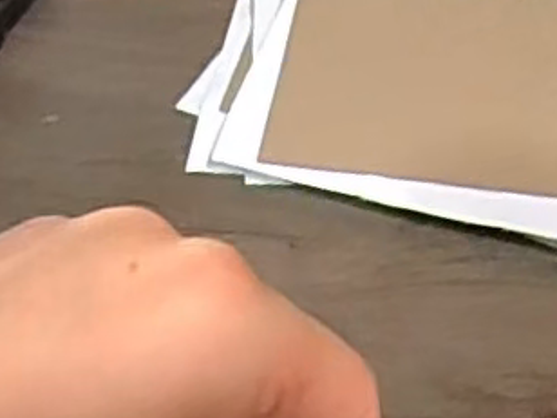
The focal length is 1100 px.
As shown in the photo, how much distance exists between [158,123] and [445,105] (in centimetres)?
16.7

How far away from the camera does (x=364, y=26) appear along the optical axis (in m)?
0.678

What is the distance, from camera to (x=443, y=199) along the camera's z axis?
59.7 centimetres

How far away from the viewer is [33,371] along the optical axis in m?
0.150

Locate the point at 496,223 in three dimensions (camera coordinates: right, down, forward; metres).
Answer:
(0.117, 0.008, 0.585)

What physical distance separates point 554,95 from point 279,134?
0.164 metres

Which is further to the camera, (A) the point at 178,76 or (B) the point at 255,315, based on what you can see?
(A) the point at 178,76

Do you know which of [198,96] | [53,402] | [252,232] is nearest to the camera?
[53,402]

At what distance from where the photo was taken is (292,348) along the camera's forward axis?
0.168 meters

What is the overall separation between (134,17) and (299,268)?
236 millimetres

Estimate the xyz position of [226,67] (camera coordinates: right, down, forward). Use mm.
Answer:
(-31, -86, 670)

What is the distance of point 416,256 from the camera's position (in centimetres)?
57.5

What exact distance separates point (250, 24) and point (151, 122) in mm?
100

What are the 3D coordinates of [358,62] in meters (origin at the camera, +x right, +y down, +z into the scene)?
(0.048, -0.088, 0.658)

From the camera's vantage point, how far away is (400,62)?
0.655 m

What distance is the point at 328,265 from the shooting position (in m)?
0.569

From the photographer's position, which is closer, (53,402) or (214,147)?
(53,402)

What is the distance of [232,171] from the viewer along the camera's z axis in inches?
24.40

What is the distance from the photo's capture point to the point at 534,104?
0.629 meters

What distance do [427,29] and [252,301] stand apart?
20.89 inches

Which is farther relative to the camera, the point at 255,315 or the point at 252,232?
the point at 252,232

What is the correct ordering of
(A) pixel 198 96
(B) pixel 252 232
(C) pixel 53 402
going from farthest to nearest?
(A) pixel 198 96, (B) pixel 252 232, (C) pixel 53 402

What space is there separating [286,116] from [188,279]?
479 millimetres
